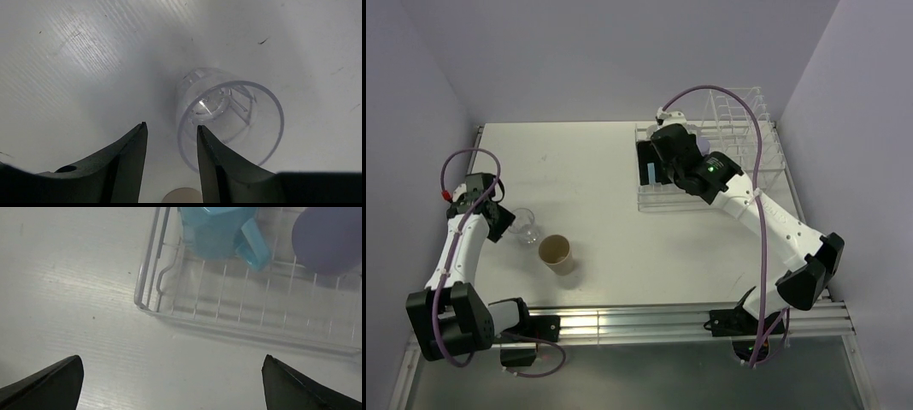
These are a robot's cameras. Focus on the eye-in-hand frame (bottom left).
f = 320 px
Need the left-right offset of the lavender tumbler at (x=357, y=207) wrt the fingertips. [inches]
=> Right by 5.7 inches
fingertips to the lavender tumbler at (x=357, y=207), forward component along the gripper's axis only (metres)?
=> 0.152 metres
